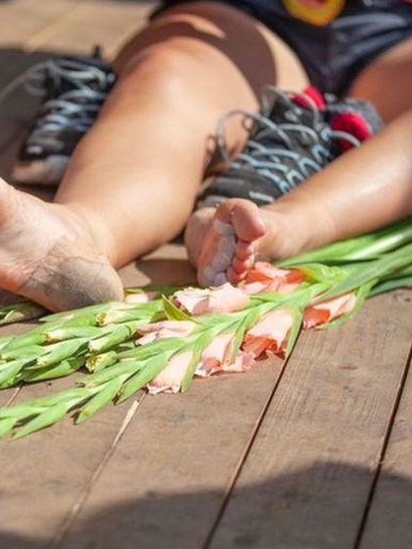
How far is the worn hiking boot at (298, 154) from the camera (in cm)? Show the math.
Edges: (198, 208), (361, 100)
Actual span ~ 20.9 cm
Apparent span = sqrt((361 - 198)**2 + (208 - 100)**2) = 196 px
Focal length ~ 3360 px
Distance from the camera = focal length * actual span / apparent span = 3360 * 20.9 / 196 = 358.3 cm
